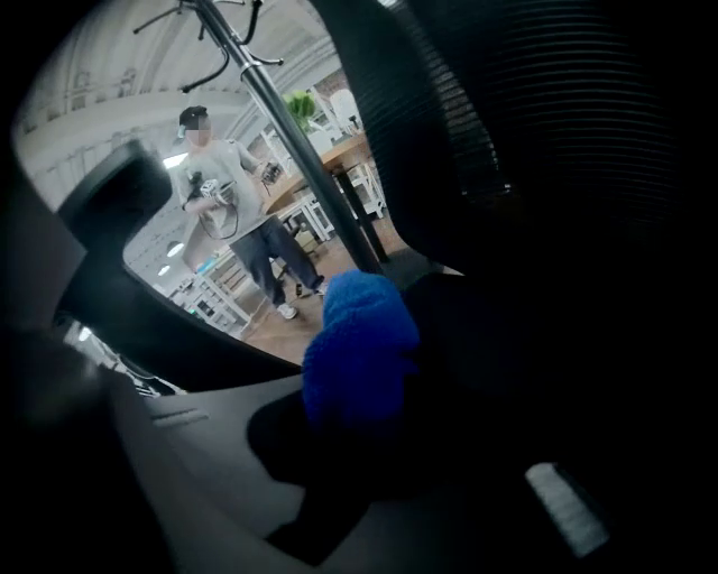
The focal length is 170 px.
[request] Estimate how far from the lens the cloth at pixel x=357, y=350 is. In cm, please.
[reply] 6.8 cm
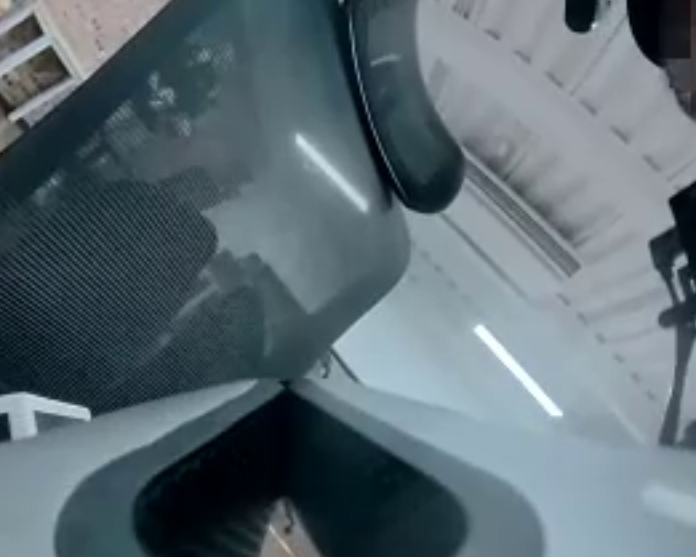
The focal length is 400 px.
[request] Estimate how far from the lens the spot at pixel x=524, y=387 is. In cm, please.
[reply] 417.1 cm
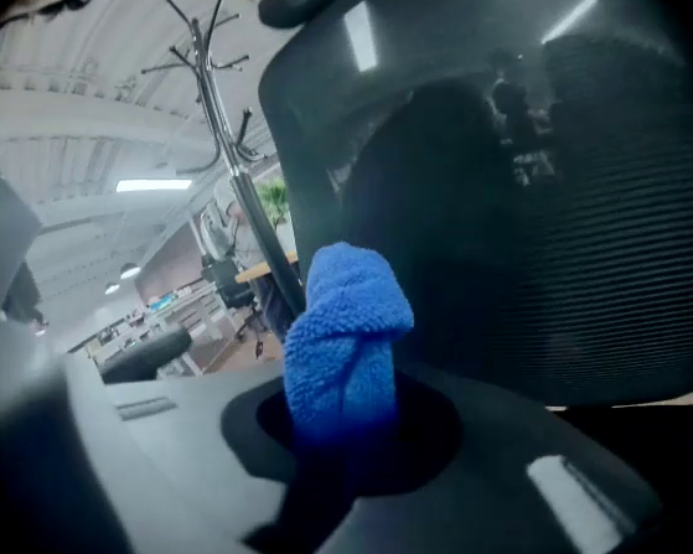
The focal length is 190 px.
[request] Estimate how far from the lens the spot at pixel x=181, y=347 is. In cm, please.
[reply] 13.6 cm
